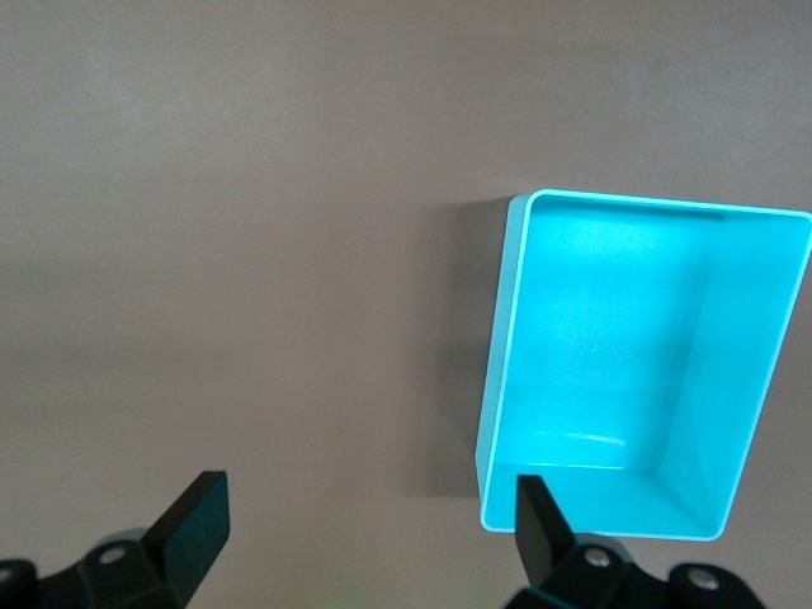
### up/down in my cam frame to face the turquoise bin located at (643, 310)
up

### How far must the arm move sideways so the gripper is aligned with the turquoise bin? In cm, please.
right by 26.3

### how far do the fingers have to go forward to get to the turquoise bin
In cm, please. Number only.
35.5

